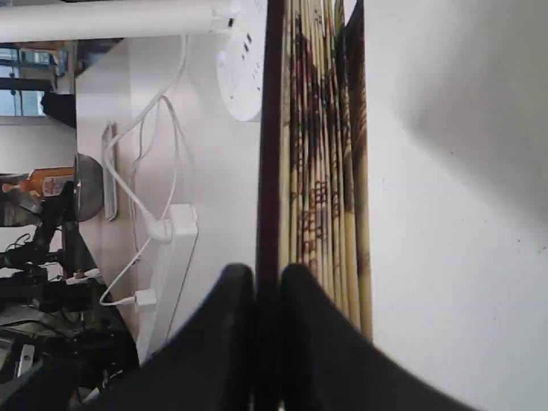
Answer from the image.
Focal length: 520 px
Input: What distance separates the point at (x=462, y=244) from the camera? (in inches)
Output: 11.1 inches.
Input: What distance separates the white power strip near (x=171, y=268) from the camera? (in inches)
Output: 29.7 inches.
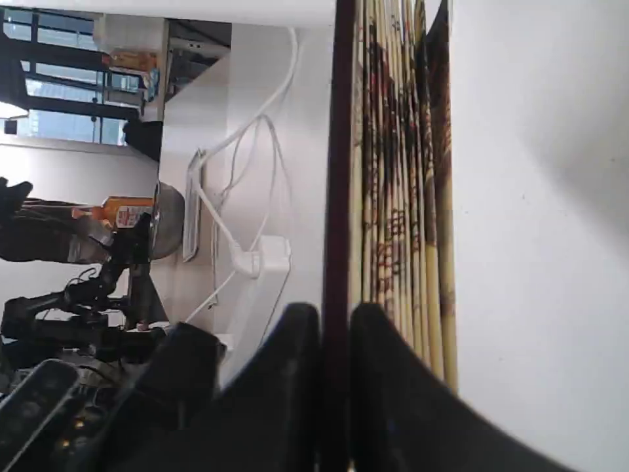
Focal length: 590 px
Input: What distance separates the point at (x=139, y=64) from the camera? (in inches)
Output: 110.2 inches.
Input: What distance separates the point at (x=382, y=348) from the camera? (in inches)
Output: 3.8 inches.
